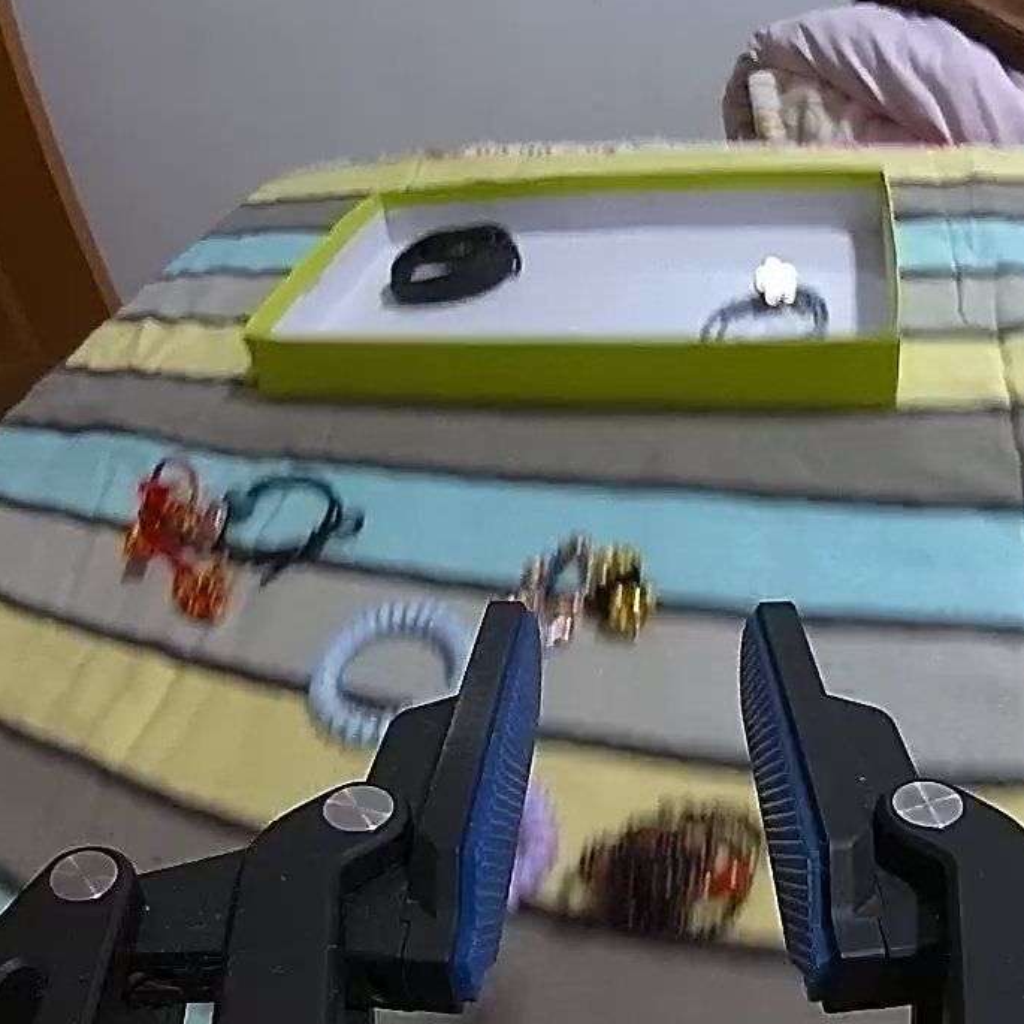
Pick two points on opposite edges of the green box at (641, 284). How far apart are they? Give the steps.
Physical size ≈ 29.3 cm
Opposite edges: (281, 284), (896, 284)
Size in the image = 896 - 281 = 615 px
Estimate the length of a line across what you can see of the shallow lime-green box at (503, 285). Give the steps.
Physical size ≈ 29.3 cm
Opposite edges: (280, 285), (896, 285)
Size in the image = 896 - 280 = 616 px
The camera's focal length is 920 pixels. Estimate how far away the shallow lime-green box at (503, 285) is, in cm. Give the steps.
Distance = focal length · physical size / size in the image = 920 · 29.3 / 616 = 43.8 cm
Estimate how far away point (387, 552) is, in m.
0.313
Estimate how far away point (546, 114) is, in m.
1.445
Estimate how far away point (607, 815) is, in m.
0.223
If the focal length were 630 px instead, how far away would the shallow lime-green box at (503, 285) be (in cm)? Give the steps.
Distance = focal length · physical size / size in the image = 630 · 29.3 / 616 = 30.0 cm
